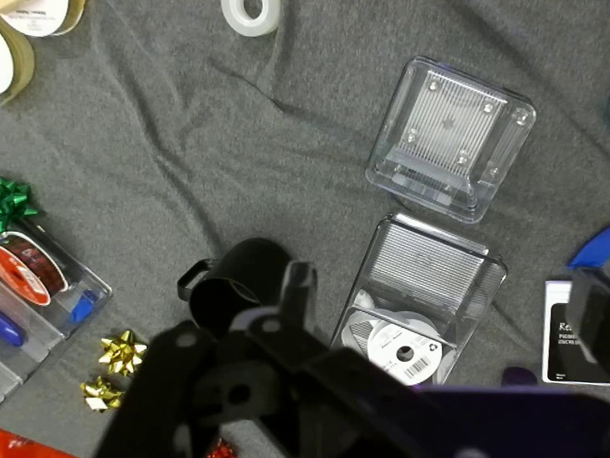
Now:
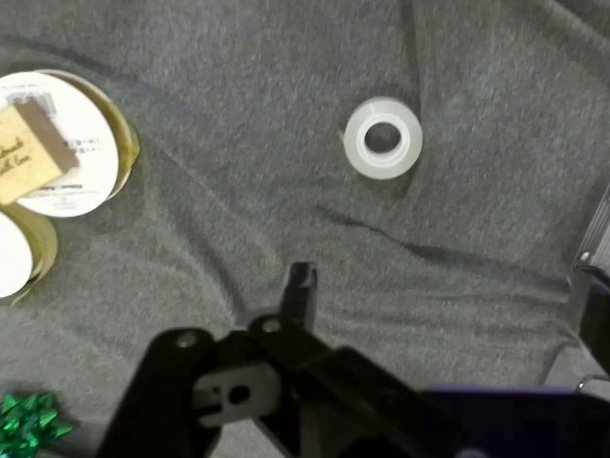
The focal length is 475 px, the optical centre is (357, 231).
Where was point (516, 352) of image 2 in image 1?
[360, 212]
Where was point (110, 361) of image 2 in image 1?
[66, 165]
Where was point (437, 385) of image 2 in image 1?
[299, 230]
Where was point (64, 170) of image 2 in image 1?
out of view
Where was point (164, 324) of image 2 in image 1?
[103, 140]
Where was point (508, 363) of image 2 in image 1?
[353, 221]
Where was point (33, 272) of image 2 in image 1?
[14, 79]
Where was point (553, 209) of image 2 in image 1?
[386, 87]
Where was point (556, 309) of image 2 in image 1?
hidden
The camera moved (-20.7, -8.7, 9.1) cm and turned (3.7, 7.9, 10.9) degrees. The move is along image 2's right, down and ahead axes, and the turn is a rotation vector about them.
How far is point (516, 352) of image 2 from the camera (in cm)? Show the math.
In image 1: (360, 212)
Lens distortion: small
With the camera's turn undone = (360, 212) rotated by (-3.7, -7.9, -10.9) degrees = (294, 249)
Disparity in x = 294 - 516 = -222 px
Pixels from centre = 294 - 357 = -63 px
Depth = (focal length × move right - pixels from centre × move ahead) / disparity = (475 × (-20.7) - (-63) × 9.1) / (-222) = (-9832.5 - (-573.3)) / (-222) = -9259.2 / (-222) = 41.7 cm
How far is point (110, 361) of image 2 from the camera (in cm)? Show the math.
In image 1: (66, 165)
Lens distortion: small
With the camera's turn undone = (66, 165) rotated by (-3.7, -7.9, -10.9) degrees = (-37, 259)
Disparity in x = -37 - 110 = -147 px
Pixels from centre = -37 - 357 = -394 px
Depth = (focal length × move right - pixels from centre × move ahead) / disparity = (475 × (-20.7) - (-394) × 9.1) / (-147) = (-9832.5 - (-3585.4)) / (-147) = -6247.1 / (-147) = 42.5 cm
